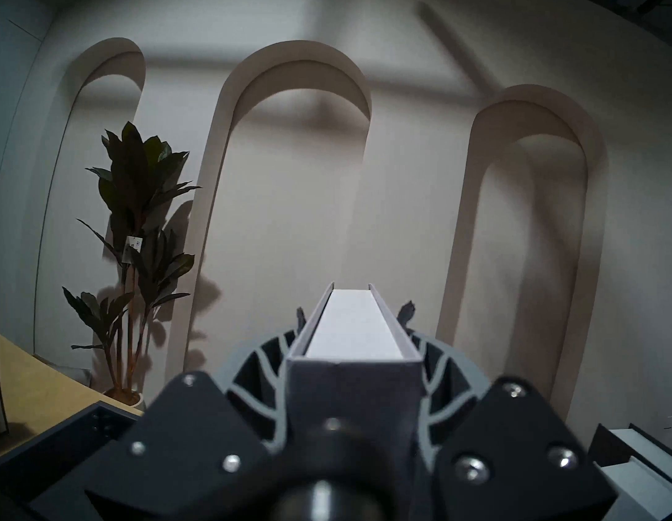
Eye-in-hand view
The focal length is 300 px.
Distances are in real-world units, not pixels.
- Measure how far pixel (381, 110) and pixel (188, 34) are from each other. Tell me briefly.
- It's about 1.19m.
- Pixel (188, 34) is how far from the camera? Tell me briefly.
- Estimated at 1.47m.
- Tell me how far into the scene pixel (637, 230) sits, measured from the camera. Tell me briefly.
- Estimated at 1.27m.
- What's the straight distance from pixel (301, 219) over to pixel (238, 254)? Tell me briefly.
- Just about 0.40m.
